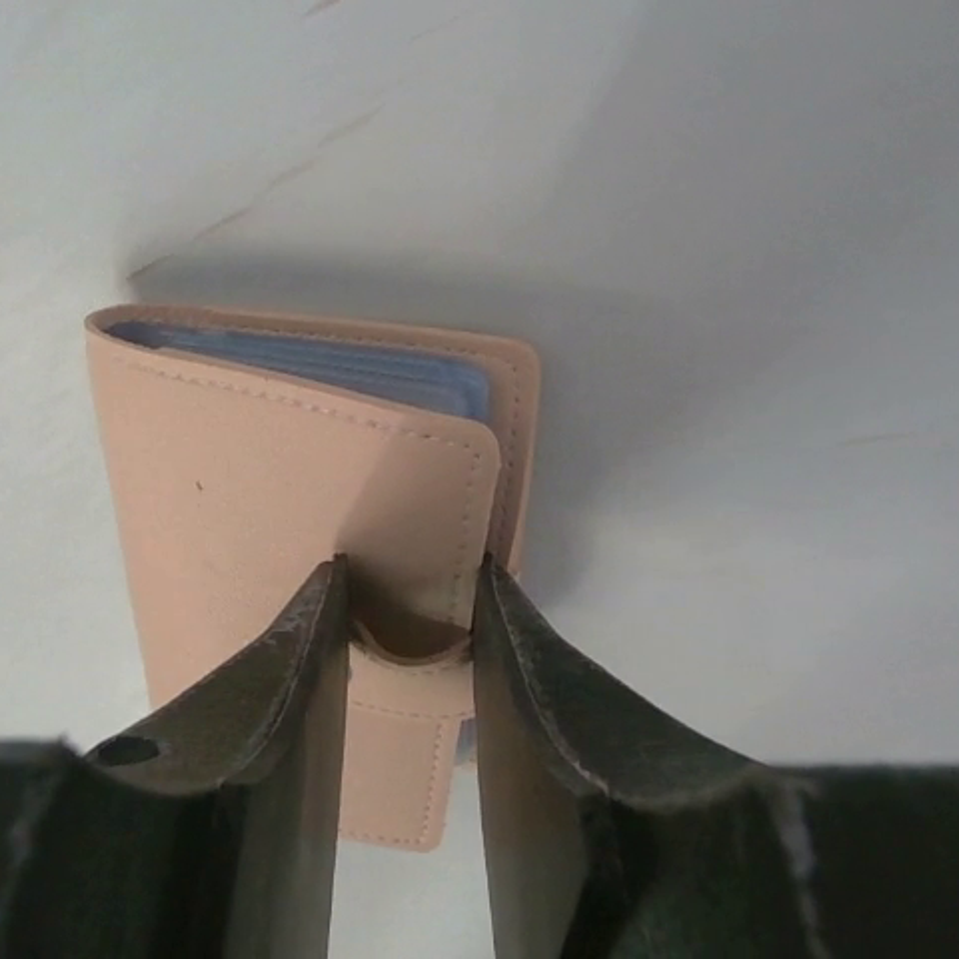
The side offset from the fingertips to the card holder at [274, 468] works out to 2.3cm left.
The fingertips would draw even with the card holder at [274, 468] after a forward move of 1.1cm.
